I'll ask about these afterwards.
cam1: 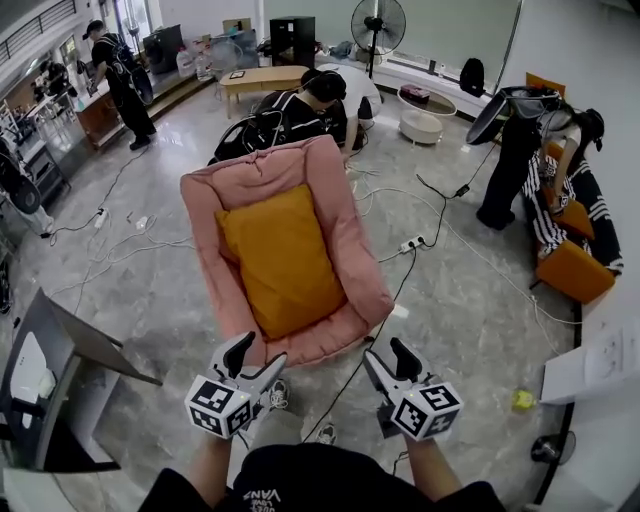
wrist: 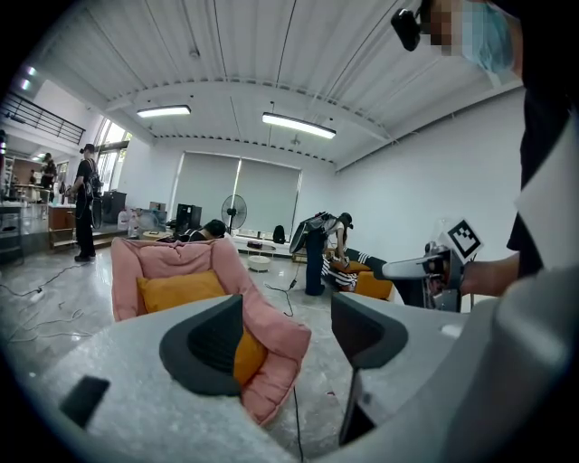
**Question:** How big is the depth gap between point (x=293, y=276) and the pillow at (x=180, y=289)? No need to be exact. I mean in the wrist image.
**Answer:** 2.1 m.

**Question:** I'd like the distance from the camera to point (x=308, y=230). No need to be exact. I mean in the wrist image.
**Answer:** The depth is 1.7 m.

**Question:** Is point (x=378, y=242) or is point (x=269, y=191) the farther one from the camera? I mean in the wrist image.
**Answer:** Point (x=269, y=191) sits farther back.

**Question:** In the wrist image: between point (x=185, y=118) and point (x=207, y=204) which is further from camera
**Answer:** Point (x=207, y=204) lies farther out.

